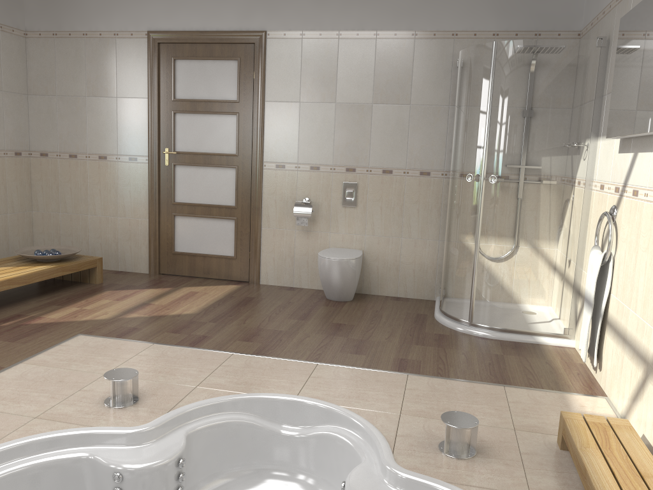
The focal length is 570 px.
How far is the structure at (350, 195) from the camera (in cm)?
469.9
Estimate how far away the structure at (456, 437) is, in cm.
227.5
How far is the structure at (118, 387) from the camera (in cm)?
257.6
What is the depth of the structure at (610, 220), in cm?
303.2
